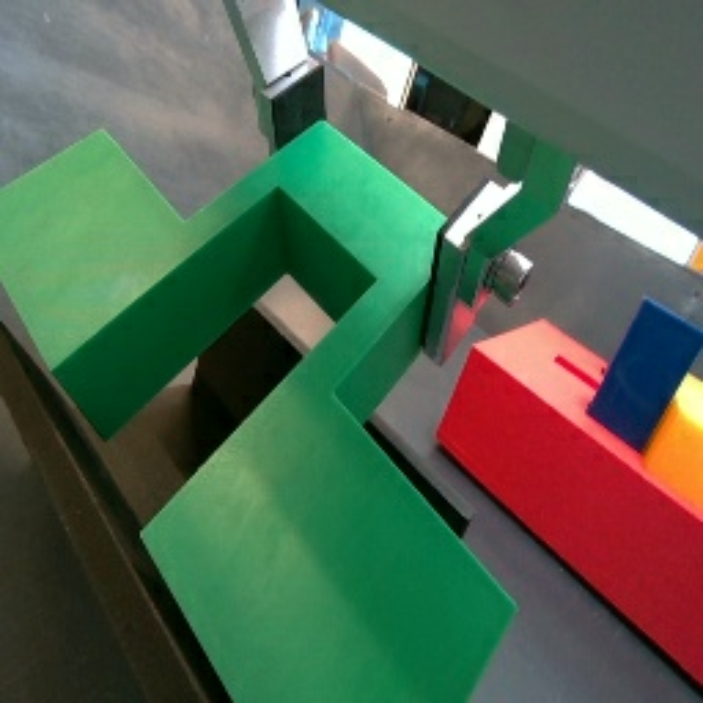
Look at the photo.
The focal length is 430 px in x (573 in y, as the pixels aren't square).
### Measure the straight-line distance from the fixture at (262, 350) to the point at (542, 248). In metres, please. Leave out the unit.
0.442

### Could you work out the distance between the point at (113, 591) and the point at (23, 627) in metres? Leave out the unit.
0.045

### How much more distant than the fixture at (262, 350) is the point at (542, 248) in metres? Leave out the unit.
0.342

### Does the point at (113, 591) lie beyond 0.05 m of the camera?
yes

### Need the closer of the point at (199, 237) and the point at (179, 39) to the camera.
point at (199, 237)

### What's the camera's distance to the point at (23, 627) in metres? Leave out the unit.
0.103

